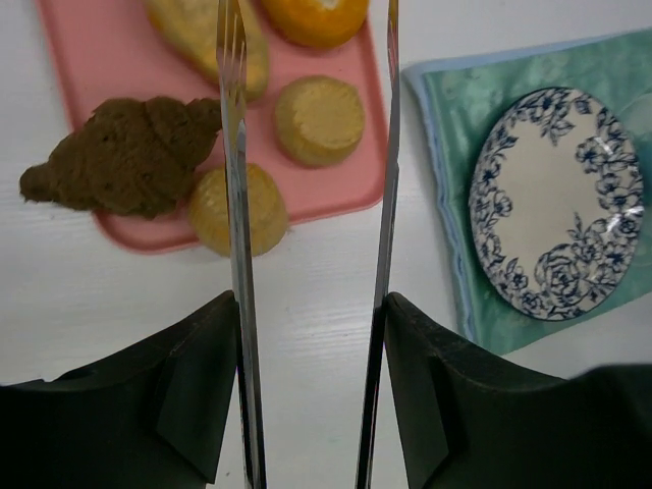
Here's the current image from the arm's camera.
Q1. With the camera held level facing north, which way from centre lies the pink tray at pixel 107,51, west or east? Format: JSON
A1. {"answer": "west"}

Q2. If the robot turned its wrist camera as little as possible so that the pink tray at pixel 107,51 just slipped out of view, would it turn right or left? Format: JSON
A2. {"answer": "right"}

